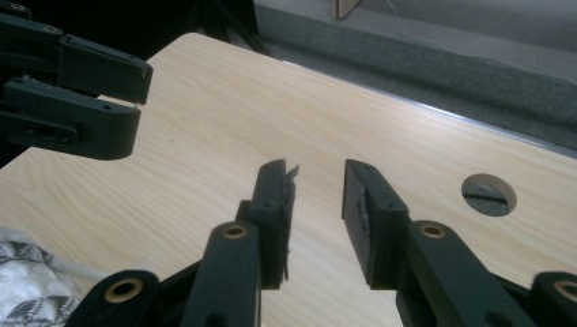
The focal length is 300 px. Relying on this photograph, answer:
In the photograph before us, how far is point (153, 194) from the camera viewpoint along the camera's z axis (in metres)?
0.352

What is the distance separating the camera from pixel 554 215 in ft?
0.898

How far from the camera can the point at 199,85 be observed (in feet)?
1.499

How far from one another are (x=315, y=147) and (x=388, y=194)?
0.912 feet

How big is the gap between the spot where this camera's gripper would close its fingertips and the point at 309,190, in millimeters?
215

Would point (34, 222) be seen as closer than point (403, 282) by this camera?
No

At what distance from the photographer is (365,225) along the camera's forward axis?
0.270 feet

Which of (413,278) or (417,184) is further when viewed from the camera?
(417,184)

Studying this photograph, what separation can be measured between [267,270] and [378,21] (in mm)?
1734

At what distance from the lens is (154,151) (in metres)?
0.391

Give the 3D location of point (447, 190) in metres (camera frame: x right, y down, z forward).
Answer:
(0.164, 0.027, 0.304)

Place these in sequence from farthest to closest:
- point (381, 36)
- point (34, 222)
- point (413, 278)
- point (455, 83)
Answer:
point (381, 36)
point (455, 83)
point (34, 222)
point (413, 278)

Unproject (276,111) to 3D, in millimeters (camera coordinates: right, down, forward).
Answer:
(-15, -71, 402)

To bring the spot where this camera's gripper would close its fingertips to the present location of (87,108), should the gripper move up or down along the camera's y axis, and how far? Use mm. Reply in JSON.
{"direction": "up", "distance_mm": 24}

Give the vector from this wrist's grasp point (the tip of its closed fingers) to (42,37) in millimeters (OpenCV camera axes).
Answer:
(-125, -66, 26)

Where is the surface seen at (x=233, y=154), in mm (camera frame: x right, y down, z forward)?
(-68, -11, 369)

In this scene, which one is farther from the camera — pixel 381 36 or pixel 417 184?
pixel 381 36

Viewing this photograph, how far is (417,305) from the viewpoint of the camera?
67 millimetres

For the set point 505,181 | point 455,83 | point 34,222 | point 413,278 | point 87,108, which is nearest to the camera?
point 413,278

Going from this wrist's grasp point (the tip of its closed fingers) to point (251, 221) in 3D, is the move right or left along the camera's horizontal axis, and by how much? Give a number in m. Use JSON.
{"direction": "left", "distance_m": 0.018}

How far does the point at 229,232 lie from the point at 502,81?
1.485 meters

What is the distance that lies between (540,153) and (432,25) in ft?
4.641

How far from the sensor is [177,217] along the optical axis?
12.94 inches

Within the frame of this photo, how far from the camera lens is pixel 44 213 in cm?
35.7

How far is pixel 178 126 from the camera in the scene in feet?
1.352

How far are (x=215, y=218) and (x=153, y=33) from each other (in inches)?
46.26

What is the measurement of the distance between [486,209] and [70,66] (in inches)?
13.82
